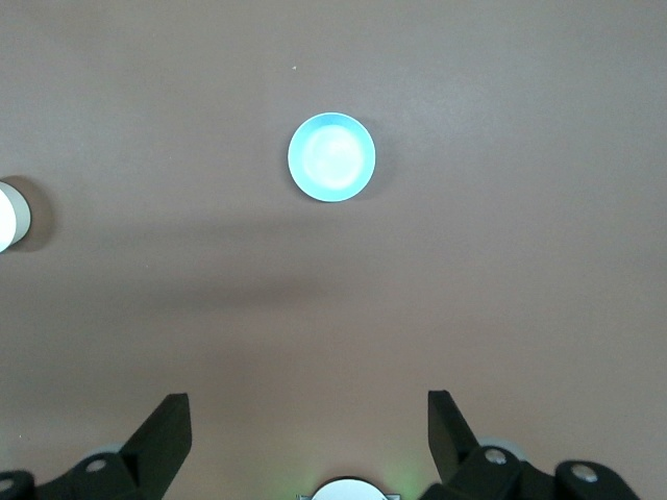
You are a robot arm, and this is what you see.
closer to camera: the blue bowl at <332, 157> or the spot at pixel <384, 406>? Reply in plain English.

Weighing the blue bowl at <332, 157> against the spot at pixel <384, 406> for camera distance, the nearer is the blue bowl at <332, 157>.

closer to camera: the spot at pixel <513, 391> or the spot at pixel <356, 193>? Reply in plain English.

Weighing the spot at pixel <513, 391> against the spot at pixel <356, 193> for camera distance, the nearer is the spot at pixel <356, 193>.

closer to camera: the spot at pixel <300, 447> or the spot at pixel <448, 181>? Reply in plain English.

Weighing the spot at pixel <300, 447> against the spot at pixel <448, 181> for camera distance, the nearer is the spot at pixel <448, 181>.

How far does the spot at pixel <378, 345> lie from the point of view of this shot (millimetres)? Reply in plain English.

The depth of the spot at pixel <378, 345> is 656 millimeters.

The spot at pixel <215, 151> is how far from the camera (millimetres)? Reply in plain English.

The camera sees the spot at pixel <215, 151> at a depth of 598 millimeters.

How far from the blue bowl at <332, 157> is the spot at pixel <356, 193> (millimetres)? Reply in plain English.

A string stretched from the spot at pixel <356, 193> to the blue bowl at <332, 157> would measure 65 millimeters.

